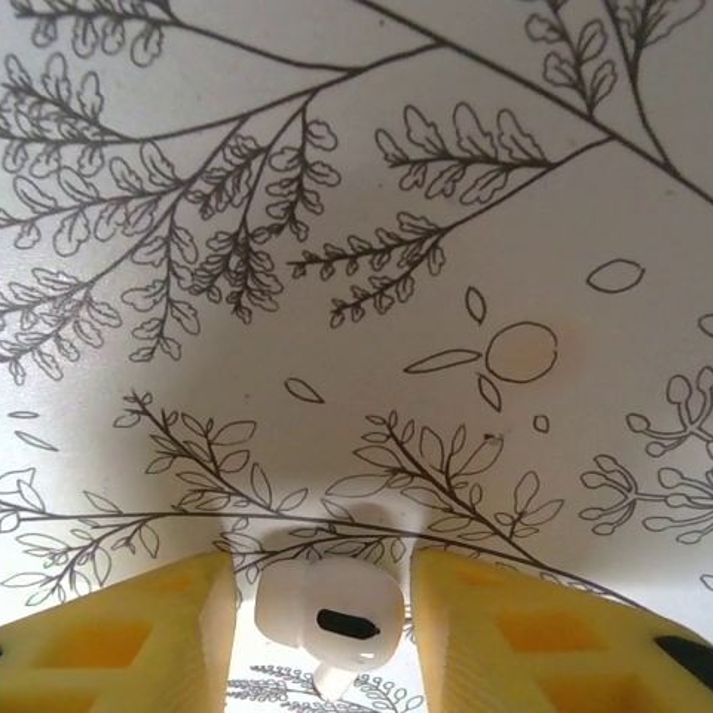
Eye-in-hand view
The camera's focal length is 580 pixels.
Operator: For a 9 mm opening, is the earbud narrow enough? (yes/no)
Robot: No.
Operator: Which is the far one, the bench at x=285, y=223 or the earbud?
Robot: The earbud.
